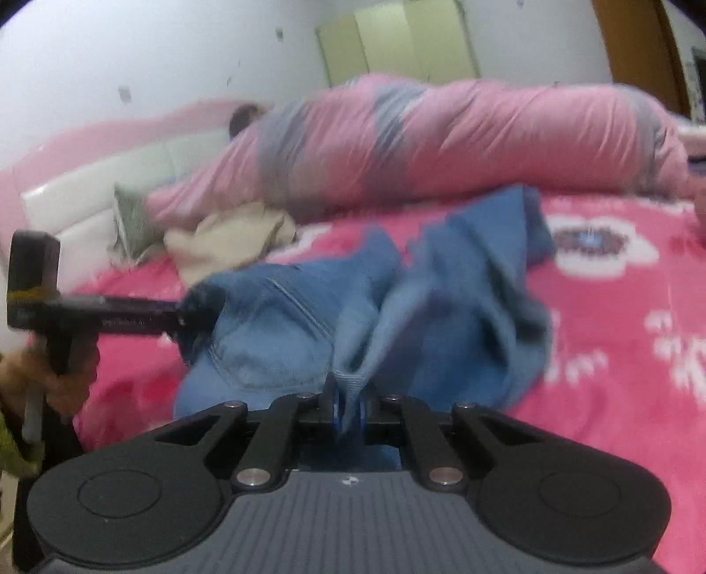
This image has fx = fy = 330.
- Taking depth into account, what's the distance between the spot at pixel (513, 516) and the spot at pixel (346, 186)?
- Close to 73.3 cm.
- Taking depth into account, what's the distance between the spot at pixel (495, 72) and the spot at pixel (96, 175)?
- Close to 241.4 cm.
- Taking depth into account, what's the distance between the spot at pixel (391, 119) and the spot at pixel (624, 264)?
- Close to 51.2 cm.
